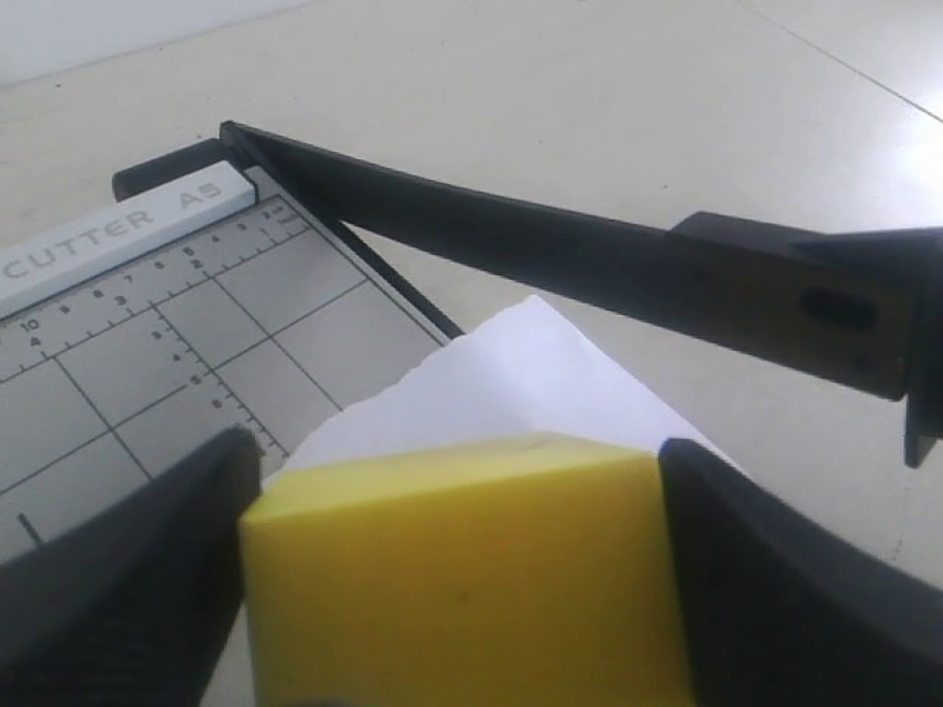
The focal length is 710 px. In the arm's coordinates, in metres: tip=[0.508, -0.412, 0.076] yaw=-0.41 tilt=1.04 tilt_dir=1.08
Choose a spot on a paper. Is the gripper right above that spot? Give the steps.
Paper: at (525, 374)
Going straight down, the gripper lands at: (459, 487)
Offset right in the picture ≈ 0.033 m
Offset up in the picture ≈ 0.075 m
Picture right, in the arm's axes = (cos(yaw), sin(yaw)) = (cos(-0.41), sin(-0.41)) = (0.917, -0.399)
Picture up, in the arm's axes = (-sin(yaw), cos(yaw)) = (0.399, 0.917)
Move = offset right × picture right + offset up × picture up = 0.033 × (0.917, -0.399) + 0.075 × (0.399, 0.917) = (0.060, 0.056) m
New position = tip + move = (0.508, -0.412) + (0.060, 0.056) = (0.568, -0.356) m
Length of the move = √(0.060² + 0.056²) = 0.082 m
Lined up (within 0.02 m)? 0.082 ≥ 0.02, so no
